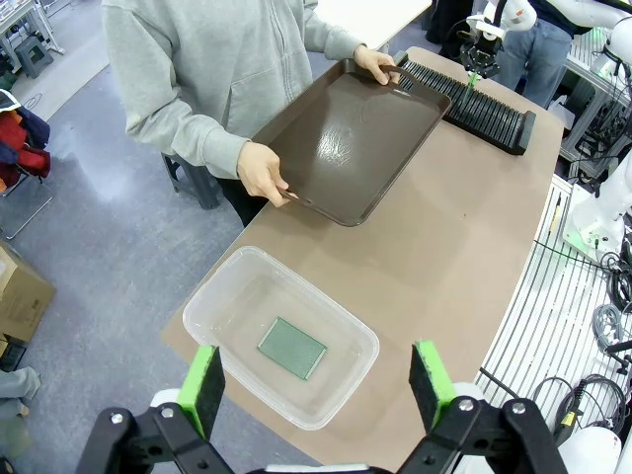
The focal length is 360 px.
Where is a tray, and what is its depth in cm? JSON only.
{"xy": [351, 137], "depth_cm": 69.5}
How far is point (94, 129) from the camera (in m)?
2.214
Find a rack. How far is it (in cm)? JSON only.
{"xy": [474, 94], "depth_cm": 95.4}
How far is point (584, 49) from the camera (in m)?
1.387
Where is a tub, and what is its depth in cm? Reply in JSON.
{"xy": [233, 305], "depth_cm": 72.1}
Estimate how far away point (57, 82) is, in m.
2.601
